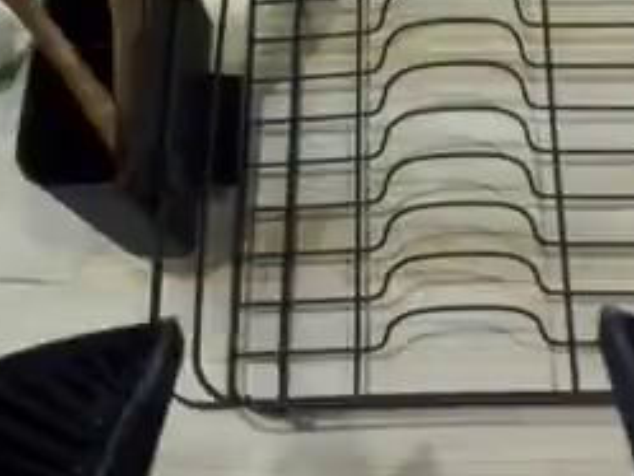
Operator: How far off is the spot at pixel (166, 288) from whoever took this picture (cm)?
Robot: 51.2cm.
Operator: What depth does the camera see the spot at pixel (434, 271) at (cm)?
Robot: 49.6cm.
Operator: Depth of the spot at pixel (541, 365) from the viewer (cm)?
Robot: 47.0cm.
